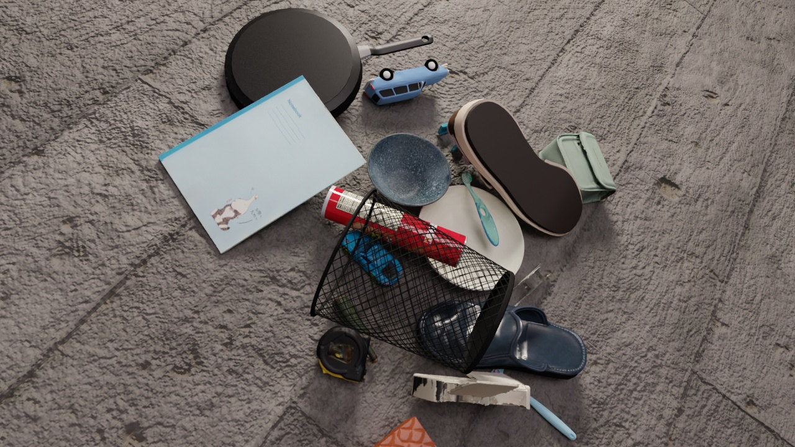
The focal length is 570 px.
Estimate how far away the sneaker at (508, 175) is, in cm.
96.5
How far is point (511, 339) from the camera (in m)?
0.790
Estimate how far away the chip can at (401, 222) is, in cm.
84.8
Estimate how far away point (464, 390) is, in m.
0.715
